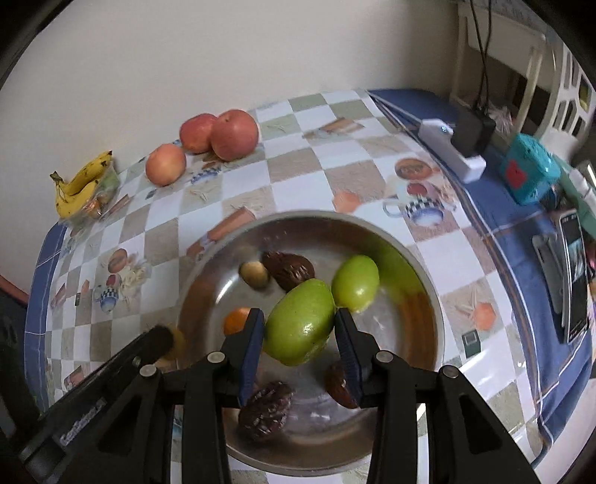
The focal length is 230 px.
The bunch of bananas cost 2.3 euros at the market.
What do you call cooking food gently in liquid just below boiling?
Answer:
Simmering
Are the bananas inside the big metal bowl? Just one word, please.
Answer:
No
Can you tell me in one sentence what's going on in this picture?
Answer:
A black gripper is reaching over a metal bowl of fruit on a table with a checkered cloth, with more fruit behind it and a phone and power strip off to the right.
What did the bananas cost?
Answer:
2.3 euros
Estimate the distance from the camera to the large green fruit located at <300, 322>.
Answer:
approx. 111 millimetres
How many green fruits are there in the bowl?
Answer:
There are two green fruits in the bowl.
